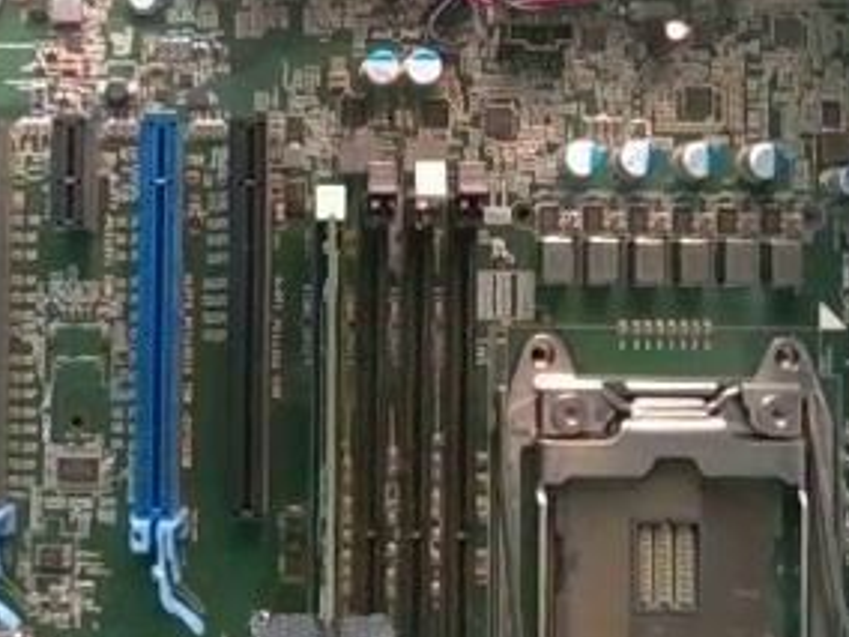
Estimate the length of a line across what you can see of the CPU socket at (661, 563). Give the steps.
True size ~ 7.5 cm
Opposite edges: (509, 563), (841, 563)
Size in pixels = 841 - 509 = 332 px
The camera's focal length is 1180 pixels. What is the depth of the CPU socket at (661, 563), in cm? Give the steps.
Depth = focal length * true size / size in pixels = 1180 * 7.5 / 332 = 26.7 cm
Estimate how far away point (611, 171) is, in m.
0.273
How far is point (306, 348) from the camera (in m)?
0.274
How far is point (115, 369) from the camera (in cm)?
27.5
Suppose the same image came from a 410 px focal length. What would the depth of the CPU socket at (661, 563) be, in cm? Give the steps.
Depth = focal length * true size / size in pixels = 410 * 7.5 / 332 = 9.3 cm
